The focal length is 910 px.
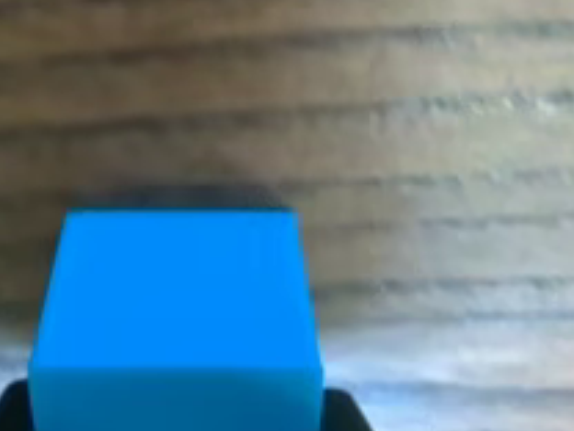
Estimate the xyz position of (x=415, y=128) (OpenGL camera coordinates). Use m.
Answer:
(0.014, 0.010, -0.101)

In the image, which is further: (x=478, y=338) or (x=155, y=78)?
(x=478, y=338)

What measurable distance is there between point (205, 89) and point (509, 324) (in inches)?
1.92

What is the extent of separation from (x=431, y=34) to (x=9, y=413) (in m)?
0.057

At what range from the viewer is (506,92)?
0.329 ft

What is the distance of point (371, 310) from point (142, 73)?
41 millimetres

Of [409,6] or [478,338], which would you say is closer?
[409,6]

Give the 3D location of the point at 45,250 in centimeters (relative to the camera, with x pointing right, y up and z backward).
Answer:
(-2.8, -0.4, -10.2)

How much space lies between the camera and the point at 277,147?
0.328 ft

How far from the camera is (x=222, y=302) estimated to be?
8.6 cm

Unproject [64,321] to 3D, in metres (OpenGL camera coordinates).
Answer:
(-0.020, -0.010, -0.081)

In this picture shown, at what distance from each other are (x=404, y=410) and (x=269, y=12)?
56mm

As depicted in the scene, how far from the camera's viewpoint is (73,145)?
0.096 metres

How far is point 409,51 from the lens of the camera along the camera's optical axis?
0.097m

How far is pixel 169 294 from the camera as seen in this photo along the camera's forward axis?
0.087m

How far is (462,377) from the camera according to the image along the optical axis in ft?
0.390

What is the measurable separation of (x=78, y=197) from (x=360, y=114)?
0.032 metres

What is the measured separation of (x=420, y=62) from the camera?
0.097m

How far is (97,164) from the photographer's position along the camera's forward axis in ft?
0.320
